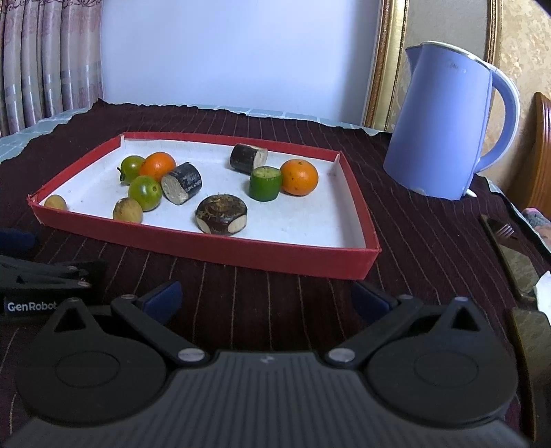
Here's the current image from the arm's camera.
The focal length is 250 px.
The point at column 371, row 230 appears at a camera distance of 18.8 cm.
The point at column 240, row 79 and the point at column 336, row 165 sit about 69.9 cm from each other.
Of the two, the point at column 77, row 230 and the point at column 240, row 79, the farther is the point at column 240, row 79.
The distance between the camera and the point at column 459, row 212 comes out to 28.9 cm.
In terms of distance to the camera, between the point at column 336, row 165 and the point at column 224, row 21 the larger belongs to the point at column 224, row 21.
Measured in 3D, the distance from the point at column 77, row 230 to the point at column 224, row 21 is 89.5 cm.
